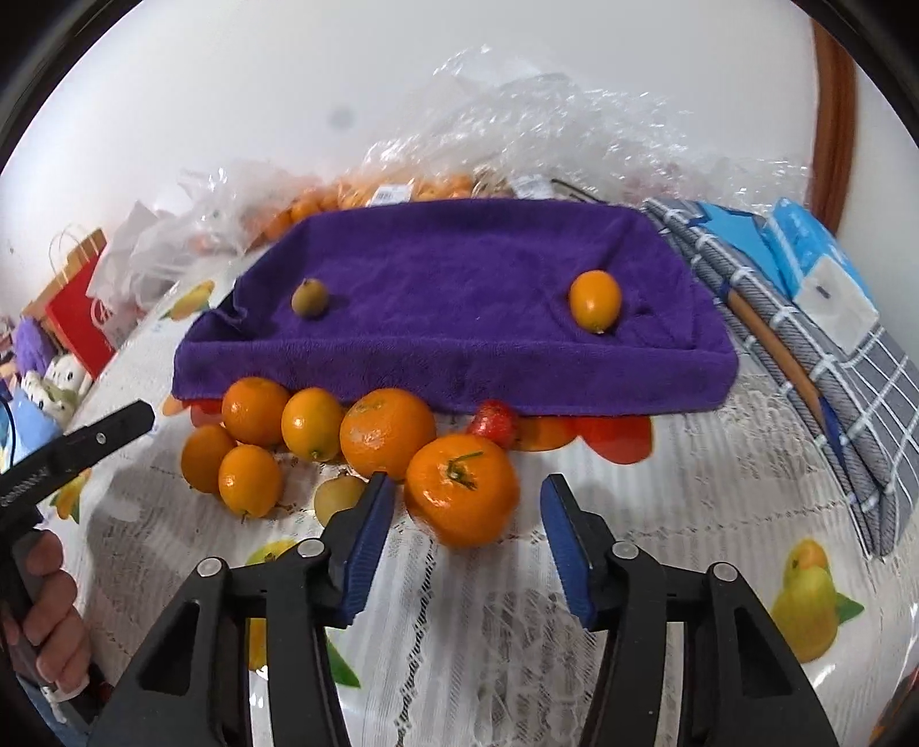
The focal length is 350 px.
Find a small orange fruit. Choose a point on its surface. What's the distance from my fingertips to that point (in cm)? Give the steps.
Where the fingertips would meet: at (468, 488), depth ~ 12.9 cm
Small orange fruit: at (460, 481), depth ~ 11.1 cm
Forward = object depth - fingertip depth = 11.1 - 12.9 = -1.8 cm
Right of the fingertips ~ -0.3 cm
Down from the fingertips ~ -0.7 cm
Distance = sqrt(forward**2 + right**2 + down**2) = sqrt((-1.8)**2 + (-0.3)**2 + (-0.7)**2) = 2.0 cm
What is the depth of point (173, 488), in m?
0.148
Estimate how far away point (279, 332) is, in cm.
22.7
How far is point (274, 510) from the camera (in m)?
0.142
